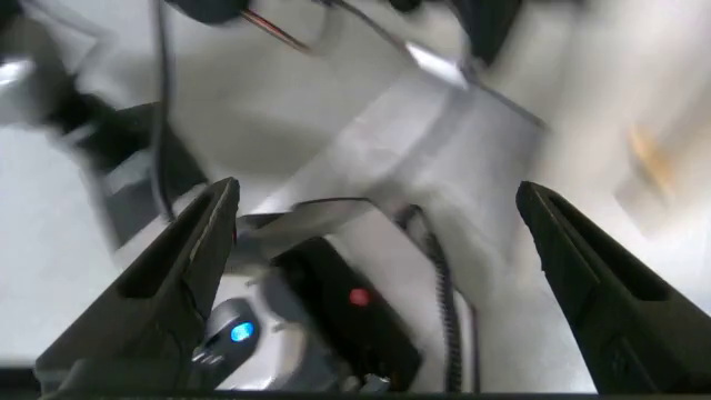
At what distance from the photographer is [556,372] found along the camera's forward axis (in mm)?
642

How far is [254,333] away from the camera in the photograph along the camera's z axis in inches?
15.52

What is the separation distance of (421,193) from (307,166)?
32.0 cm

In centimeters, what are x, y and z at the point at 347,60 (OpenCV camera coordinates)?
(-1.4, -31.0, 80.7)

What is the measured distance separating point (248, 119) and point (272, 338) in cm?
52.1

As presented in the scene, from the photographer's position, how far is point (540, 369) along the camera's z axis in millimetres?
653

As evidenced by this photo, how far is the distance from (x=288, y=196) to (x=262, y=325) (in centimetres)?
59.1

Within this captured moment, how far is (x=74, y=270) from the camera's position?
0.629 metres

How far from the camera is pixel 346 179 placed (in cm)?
92.3

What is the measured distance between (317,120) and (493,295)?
56.0cm

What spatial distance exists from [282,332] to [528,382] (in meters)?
0.502

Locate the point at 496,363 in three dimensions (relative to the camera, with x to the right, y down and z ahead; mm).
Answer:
(269, 311, 678)

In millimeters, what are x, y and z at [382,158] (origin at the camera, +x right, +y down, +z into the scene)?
(74, -103, 910)

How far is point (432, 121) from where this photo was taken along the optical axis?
2.940 ft

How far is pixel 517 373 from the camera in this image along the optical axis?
66.3 cm

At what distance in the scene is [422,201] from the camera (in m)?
0.839

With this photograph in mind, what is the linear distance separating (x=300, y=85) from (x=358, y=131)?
224mm

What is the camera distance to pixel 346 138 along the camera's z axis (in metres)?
0.962

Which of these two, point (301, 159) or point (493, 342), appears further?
point (301, 159)
